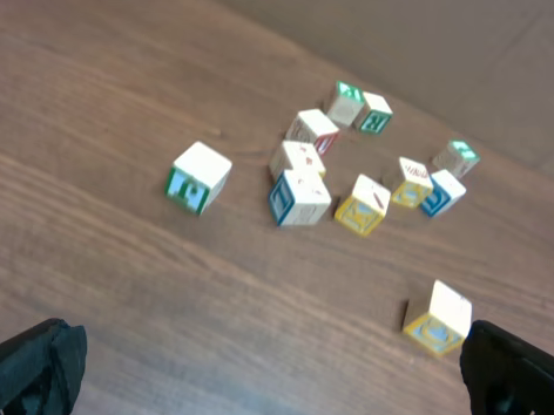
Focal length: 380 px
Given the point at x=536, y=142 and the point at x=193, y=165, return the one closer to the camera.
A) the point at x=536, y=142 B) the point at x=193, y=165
B) the point at x=193, y=165
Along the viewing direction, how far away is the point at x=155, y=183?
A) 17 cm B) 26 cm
B) 26 cm
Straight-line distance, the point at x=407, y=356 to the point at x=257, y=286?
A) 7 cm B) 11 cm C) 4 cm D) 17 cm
B) 11 cm
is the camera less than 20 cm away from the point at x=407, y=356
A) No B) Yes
A) No
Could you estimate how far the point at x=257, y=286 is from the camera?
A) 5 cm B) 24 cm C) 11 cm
B) 24 cm
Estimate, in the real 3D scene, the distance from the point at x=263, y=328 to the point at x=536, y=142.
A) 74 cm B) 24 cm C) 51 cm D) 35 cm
C) 51 cm
